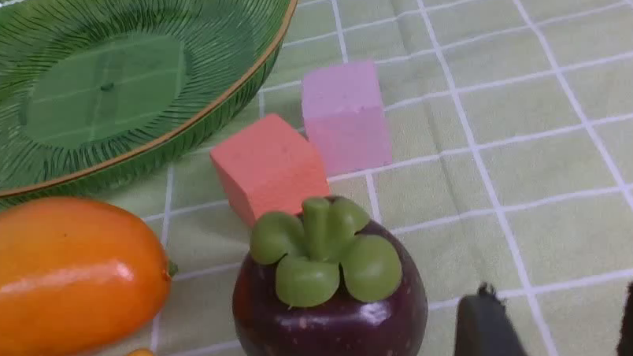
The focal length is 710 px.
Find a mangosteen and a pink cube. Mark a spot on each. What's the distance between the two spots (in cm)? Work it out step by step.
Mangosteen: at (331, 296), depth ≈ 21.3 cm
Pink cube: at (341, 93), depth ≈ 31.5 cm
Gap in the image plane ≈ 7.3 cm
Depth gap = 31.5 - 21.3 = 10.2 cm
Total distance = √(gap in the image plane² + depth gap²) = √(7.3² + 10.2²) = 12.5 cm
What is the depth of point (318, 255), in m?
0.213
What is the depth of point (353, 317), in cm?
21.3
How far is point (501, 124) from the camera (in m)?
0.327
